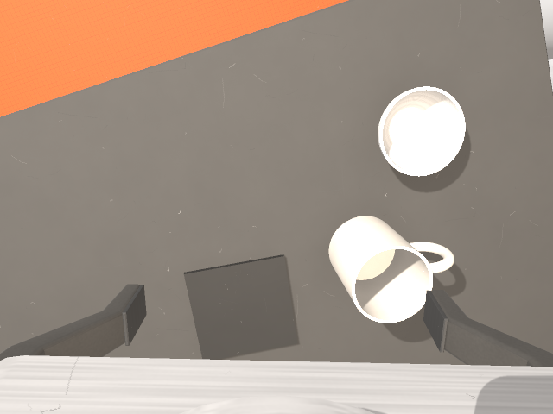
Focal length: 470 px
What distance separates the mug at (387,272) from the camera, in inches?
20.1 in

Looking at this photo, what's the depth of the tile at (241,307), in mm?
510 mm

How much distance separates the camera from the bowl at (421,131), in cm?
48.2 cm

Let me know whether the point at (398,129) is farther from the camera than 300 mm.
Yes

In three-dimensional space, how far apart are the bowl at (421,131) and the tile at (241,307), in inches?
10.5 in

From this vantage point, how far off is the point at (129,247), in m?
0.484 m

